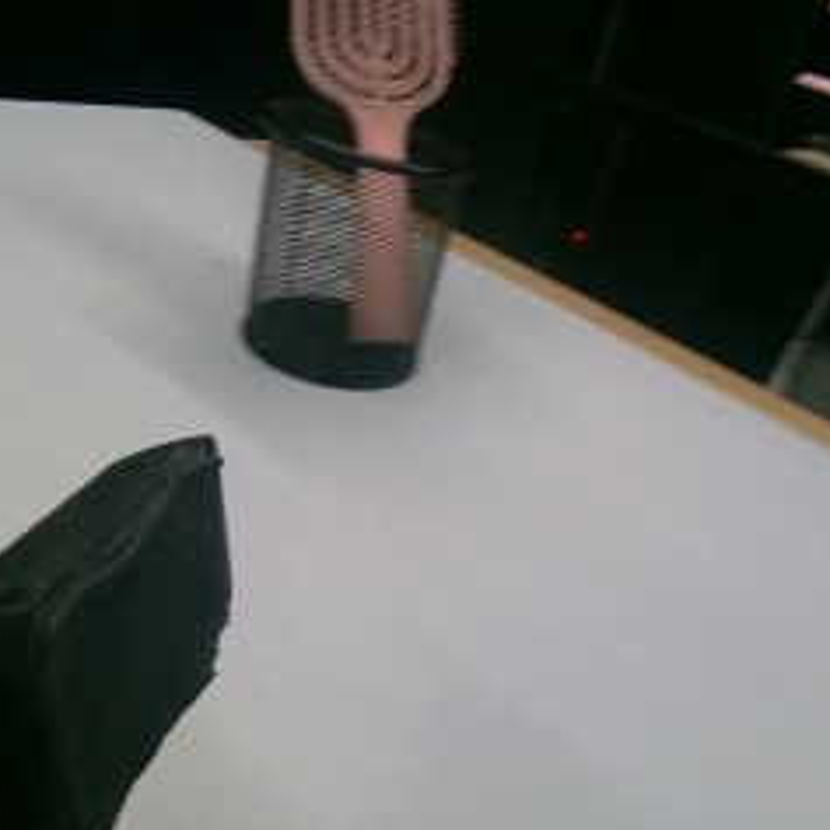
With the gripper opened to 4 cm, will the cup fit between the fingers?
Answer: nope
Please tell me the depth of the cup as seen from the camera. Give it in cm.
Answer: 30.2 cm
